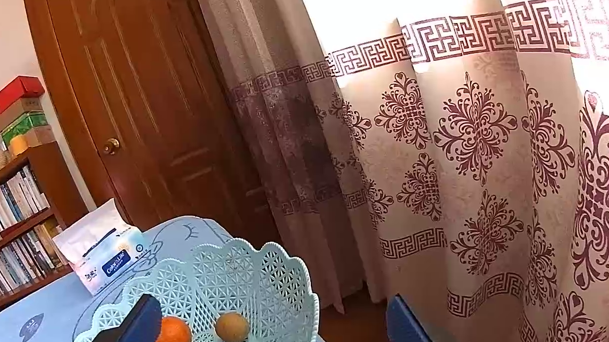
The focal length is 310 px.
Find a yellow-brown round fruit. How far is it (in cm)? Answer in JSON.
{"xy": [231, 325], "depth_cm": 23.0}
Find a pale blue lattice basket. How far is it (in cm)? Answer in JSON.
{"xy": [264, 285], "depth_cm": 25.3}
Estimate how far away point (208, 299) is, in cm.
28.0
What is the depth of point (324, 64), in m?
0.77
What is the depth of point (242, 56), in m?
0.84
